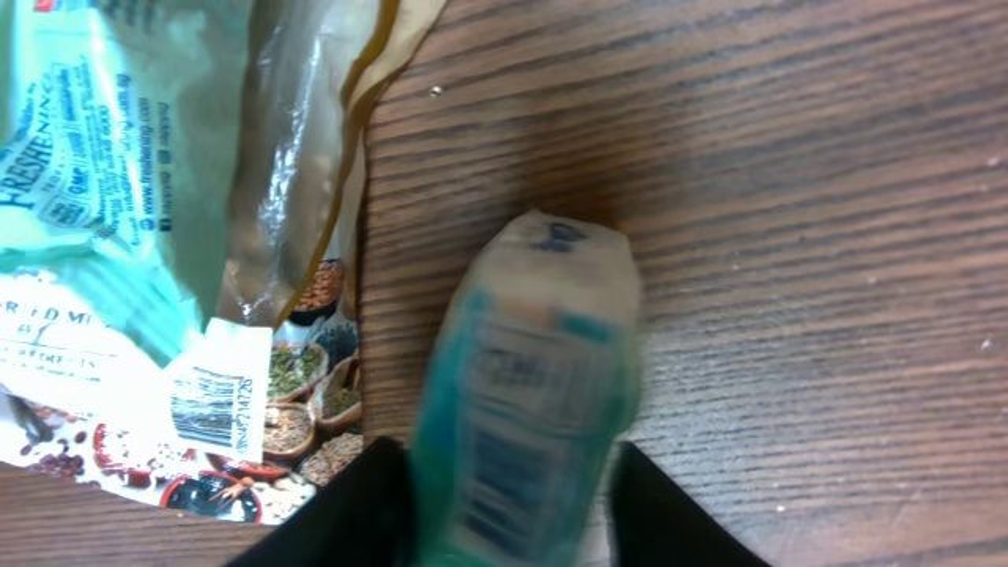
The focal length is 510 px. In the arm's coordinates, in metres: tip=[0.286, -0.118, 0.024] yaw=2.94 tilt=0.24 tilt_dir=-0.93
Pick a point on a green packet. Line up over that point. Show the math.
Green packet: pixel (123, 70)
Where the gripper would land: (500, 465)
Error right in the image ~ -0.044 m
Error up in the image ~ 0.066 m
Image right, in the arm's axes = (cos(yaw), sin(yaw)) = (cos(2.94), sin(2.94)) = (-0.980, 0.200)
Image up, in the arm's axes = (-sin(yaw), cos(yaw)) = (-0.200, -0.980)
Move = error right * image right + error up * image up = -0.044 * (-0.980, 0.200) + 0.066 * (-0.200, -0.980) = (0.030, -0.073) m
Goal = tip + move = (0.286, -0.118) + (0.030, -0.073) = (0.316, -0.191) m
Length of the move = sqrt(0.030**2 + (-0.073)**2) = 0.079 m
Already lined up (within 0.02 m)? 0.079 >= 0.02, so no
